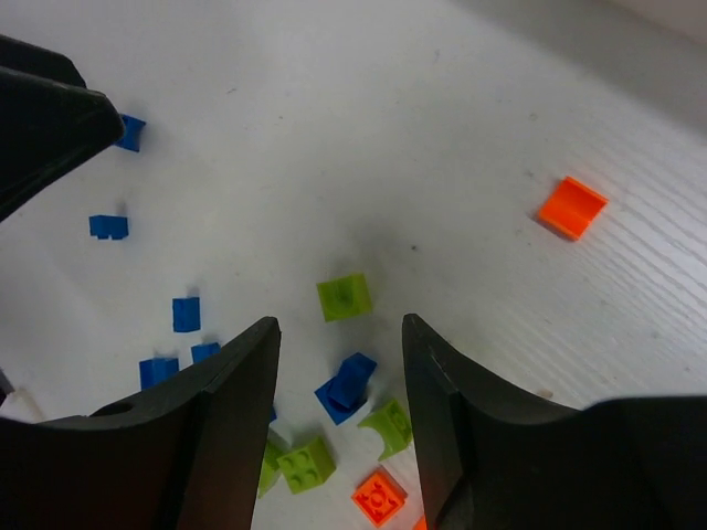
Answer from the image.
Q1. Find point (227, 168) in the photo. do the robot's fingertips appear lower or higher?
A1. lower

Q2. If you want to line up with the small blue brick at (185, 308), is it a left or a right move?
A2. left

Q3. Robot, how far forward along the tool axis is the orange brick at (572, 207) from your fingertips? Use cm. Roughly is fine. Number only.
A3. 3

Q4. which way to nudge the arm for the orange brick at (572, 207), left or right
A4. right

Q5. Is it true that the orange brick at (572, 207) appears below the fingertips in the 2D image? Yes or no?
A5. no

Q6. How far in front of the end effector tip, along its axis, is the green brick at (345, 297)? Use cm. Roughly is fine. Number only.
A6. 2

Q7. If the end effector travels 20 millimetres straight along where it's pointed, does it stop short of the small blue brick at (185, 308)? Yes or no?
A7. yes

